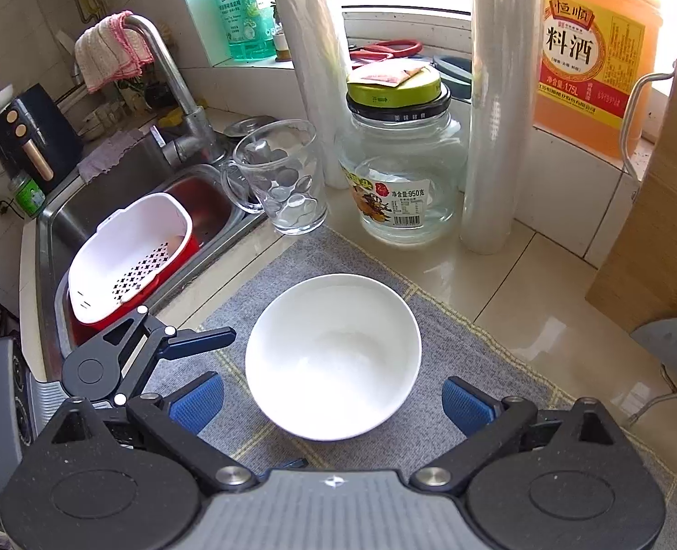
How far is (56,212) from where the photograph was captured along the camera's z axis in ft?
1.99

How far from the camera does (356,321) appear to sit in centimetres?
24.3

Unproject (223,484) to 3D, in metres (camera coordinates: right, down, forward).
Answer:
(-0.020, 0.036, 0.048)

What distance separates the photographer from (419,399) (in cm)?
22.2

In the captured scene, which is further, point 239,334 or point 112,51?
point 112,51

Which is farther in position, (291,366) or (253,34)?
(253,34)

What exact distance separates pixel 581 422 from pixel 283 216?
0.30 metres

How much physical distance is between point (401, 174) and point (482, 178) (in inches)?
2.55

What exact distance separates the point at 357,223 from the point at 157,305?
22.3 centimetres

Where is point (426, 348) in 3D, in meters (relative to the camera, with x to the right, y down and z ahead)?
(0.066, 0.055, 0.244)

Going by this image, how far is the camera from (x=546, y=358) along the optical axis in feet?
0.73

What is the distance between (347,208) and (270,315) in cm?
17.1

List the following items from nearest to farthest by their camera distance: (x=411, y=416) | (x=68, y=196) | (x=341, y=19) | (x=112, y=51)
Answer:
(x=411, y=416)
(x=341, y=19)
(x=112, y=51)
(x=68, y=196)

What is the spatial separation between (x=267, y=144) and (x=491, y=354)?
27.0 centimetres

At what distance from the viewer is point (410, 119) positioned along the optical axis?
222 millimetres

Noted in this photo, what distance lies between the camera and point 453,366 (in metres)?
0.23

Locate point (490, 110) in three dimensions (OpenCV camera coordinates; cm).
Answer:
(10.2, -11.2, 19.4)

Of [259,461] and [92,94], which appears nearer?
[259,461]

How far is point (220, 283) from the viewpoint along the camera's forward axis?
0.33m

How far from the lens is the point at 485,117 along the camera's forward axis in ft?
0.66

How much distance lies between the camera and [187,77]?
0.63m

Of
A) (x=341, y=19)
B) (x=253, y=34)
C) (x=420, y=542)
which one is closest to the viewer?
(x=420, y=542)

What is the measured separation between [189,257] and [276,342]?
0.682ft
